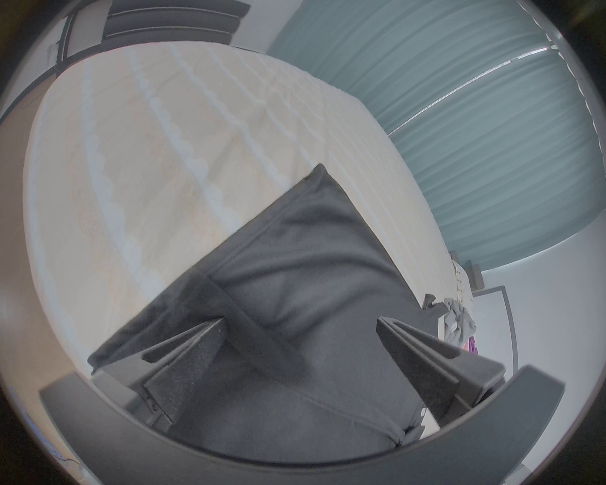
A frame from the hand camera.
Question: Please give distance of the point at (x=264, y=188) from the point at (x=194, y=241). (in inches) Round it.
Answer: Estimated: 3 in.

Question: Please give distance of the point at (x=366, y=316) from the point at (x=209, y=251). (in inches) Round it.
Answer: Estimated: 7 in.

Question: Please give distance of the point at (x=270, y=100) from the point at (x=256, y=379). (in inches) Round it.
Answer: Estimated: 15 in.

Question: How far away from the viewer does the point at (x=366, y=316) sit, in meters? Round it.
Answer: Its depth is about 0.19 m.

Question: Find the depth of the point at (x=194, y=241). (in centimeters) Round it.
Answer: Roughly 11 cm.

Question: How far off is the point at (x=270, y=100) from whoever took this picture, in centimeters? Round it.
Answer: About 22 cm.

